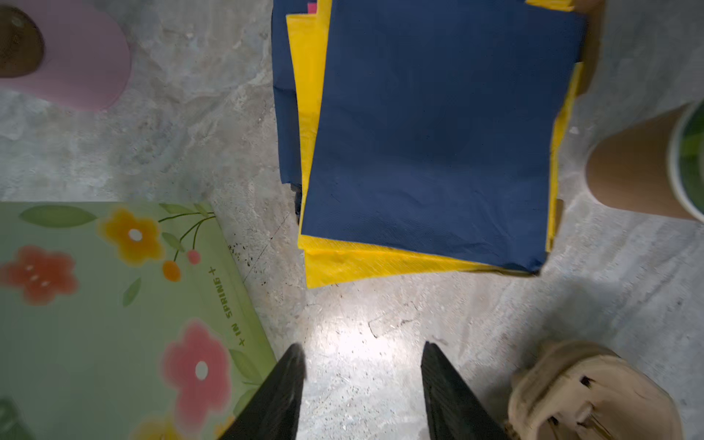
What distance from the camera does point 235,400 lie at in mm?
202

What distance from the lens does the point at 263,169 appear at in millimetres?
267

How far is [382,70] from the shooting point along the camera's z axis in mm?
197

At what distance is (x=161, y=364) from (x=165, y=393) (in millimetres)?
16

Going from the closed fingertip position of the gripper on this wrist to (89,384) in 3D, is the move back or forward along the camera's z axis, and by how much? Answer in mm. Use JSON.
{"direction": "forward", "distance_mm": 29}

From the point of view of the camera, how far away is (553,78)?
19.8cm

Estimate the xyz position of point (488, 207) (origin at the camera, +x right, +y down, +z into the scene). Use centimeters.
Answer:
(11.0, -0.7, 21.6)

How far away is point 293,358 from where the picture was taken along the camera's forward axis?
84mm

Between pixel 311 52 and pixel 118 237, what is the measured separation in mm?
182

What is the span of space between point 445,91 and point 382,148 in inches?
2.57

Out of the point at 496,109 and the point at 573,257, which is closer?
the point at 496,109

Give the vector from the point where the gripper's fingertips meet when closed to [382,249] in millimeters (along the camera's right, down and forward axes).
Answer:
(17, -26, 104)

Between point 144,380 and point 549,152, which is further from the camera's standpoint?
point 549,152

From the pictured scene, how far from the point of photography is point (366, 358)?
0.886ft

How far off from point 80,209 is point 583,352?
0.368 m

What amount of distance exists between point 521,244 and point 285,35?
24.9cm

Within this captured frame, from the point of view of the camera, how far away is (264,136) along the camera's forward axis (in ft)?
0.868

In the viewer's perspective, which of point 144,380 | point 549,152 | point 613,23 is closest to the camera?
point 144,380

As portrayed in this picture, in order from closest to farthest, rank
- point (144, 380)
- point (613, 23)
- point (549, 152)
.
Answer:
point (144, 380) < point (549, 152) < point (613, 23)

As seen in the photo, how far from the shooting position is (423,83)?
20.0 cm

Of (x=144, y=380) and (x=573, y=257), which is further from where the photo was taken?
(x=573, y=257)

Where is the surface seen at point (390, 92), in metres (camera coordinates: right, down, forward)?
(0.023, -0.095, 0.202)

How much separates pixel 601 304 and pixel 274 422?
12.76 inches

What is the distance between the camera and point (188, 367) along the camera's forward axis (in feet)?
0.569

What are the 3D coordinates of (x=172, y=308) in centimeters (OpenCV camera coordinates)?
(-13.9, 6.3, 18.2)

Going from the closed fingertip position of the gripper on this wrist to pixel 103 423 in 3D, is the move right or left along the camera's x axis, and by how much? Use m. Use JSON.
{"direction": "left", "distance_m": 0.127}

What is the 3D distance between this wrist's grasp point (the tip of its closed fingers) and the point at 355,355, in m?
0.199
